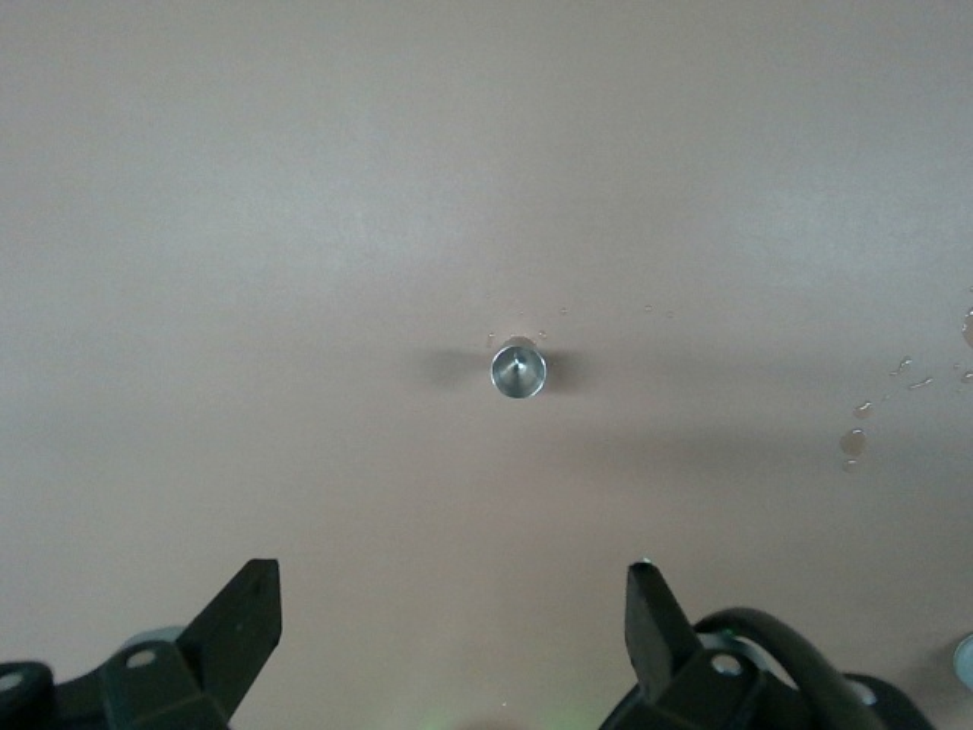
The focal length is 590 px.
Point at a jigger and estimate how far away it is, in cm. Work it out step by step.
Pixel: (516, 370)
Opposite edges: (519, 336), (519, 397)
Apparent size = 397 - 336 = 61 px
Physical size ~ 6.4 cm
Distance from the camera = focal length * physical size / apparent size = 590 * 6.4 / 61 = 61.9 cm
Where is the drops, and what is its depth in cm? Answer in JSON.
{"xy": [853, 444], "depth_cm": 62.8}
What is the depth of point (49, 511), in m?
0.683
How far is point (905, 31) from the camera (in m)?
0.563
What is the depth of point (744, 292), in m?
0.608
